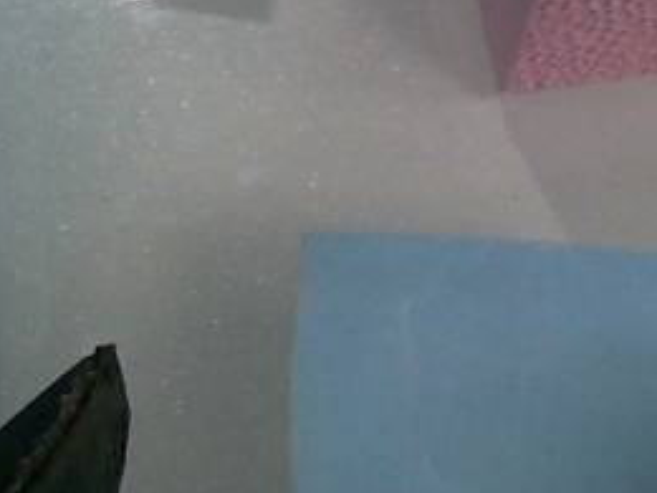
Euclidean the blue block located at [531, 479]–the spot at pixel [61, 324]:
10 cm
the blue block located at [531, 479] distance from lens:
11 cm
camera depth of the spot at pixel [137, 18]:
20 cm
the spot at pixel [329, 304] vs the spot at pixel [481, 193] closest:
the spot at pixel [329, 304]
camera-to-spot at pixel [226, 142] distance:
19 cm
